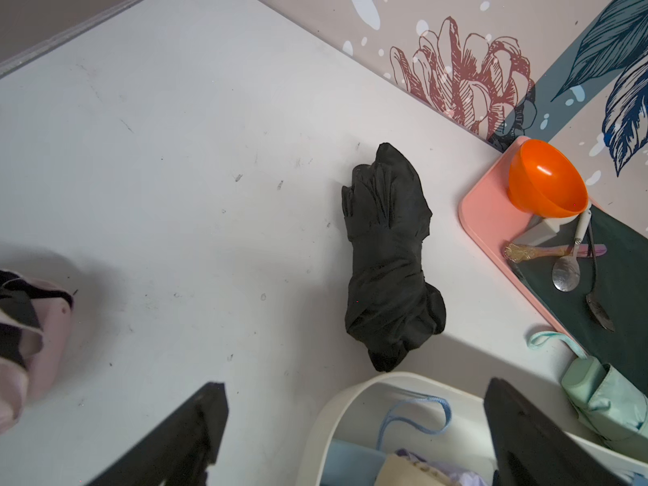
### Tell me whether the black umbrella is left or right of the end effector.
Right, as far as I can tell.

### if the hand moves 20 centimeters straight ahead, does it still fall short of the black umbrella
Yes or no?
No.

